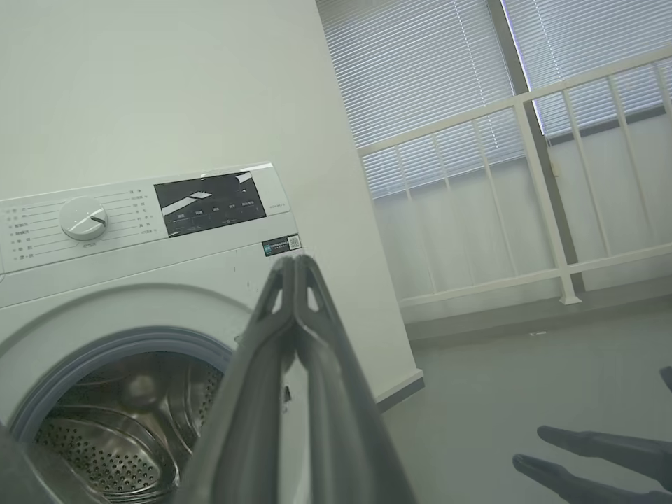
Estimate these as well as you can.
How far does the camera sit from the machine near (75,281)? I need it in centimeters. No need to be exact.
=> Roughly 41 centimeters.
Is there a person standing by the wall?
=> No, nobody is standing by the wall.
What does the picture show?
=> A robot gripper reaches out in a pale room with a white front-loading washing machine, a white railing and windows with closed blinds.
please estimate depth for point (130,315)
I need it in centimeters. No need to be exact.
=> Roughly 45 centimeters.
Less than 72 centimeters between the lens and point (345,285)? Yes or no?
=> No.
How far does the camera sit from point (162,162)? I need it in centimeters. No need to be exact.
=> Roughly 99 centimeters.
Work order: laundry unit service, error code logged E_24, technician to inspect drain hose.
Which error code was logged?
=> E_24
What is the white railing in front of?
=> Windows with blinds
